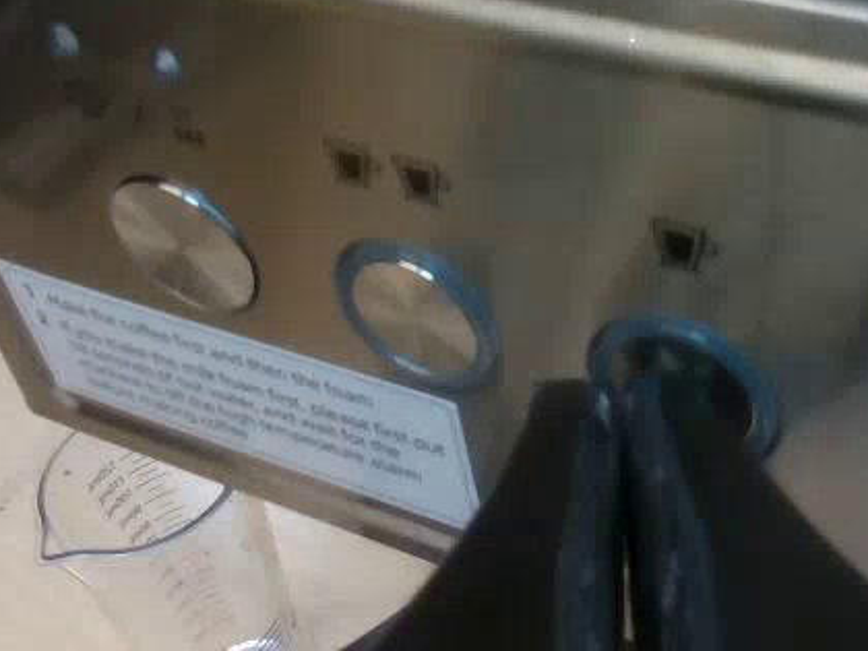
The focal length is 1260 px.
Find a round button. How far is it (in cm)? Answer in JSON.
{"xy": [174, 232], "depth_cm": 14.3}
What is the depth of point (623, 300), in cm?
11.9
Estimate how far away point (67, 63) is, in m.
0.132
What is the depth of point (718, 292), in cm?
11.3
